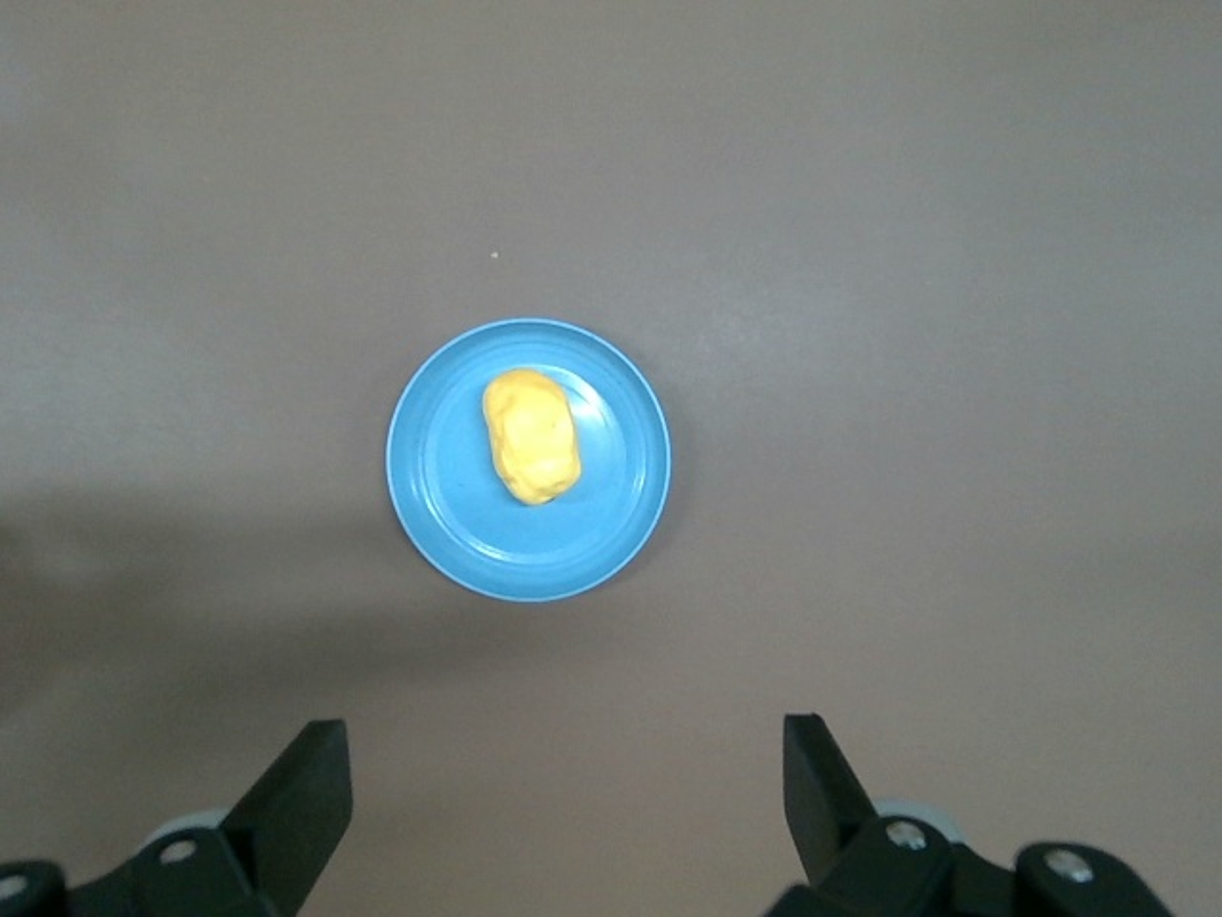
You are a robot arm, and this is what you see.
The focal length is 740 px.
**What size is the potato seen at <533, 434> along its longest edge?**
89 mm

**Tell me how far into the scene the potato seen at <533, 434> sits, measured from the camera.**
482 mm

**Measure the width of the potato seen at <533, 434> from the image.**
58 mm

